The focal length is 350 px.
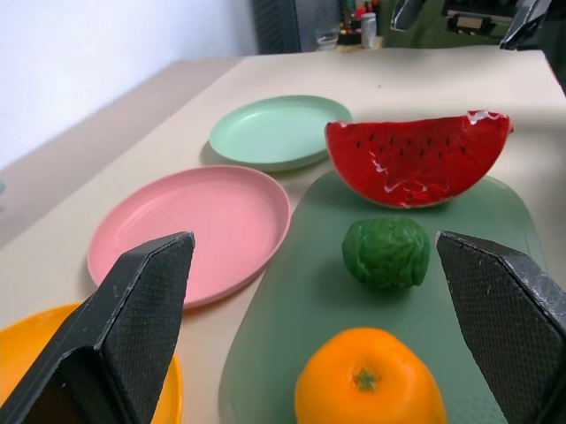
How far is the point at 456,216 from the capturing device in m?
0.296

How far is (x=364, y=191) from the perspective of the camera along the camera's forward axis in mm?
326

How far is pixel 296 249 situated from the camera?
30.1 cm

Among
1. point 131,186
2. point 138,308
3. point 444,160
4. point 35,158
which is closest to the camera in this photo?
point 138,308

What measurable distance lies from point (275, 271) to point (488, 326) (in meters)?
0.219

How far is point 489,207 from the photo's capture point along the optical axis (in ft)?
0.983

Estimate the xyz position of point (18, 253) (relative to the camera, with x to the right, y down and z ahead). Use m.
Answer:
(-0.293, 0.044, 0.380)

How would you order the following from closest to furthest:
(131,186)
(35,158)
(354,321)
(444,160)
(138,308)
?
(138,308) < (354,321) < (444,160) < (131,186) < (35,158)

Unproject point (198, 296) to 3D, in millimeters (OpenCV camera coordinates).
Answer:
(-69, 68, 283)

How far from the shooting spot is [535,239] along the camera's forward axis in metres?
0.266

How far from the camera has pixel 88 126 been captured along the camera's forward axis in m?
0.654

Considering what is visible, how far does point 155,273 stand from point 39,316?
27.8cm

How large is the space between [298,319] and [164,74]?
77.7 centimetres

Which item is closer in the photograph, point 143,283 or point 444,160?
point 143,283

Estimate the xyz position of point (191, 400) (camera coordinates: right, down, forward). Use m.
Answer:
(-0.058, 0.119, 0.218)

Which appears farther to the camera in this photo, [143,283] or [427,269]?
[427,269]

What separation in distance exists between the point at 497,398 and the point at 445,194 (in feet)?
0.842

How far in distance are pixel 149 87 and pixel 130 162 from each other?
35.7 centimetres

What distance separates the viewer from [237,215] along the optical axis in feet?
1.162

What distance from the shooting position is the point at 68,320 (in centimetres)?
6.2

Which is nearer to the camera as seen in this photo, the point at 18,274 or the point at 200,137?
the point at 18,274

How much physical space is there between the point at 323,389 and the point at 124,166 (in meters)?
0.446

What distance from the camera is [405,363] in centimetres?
16.3
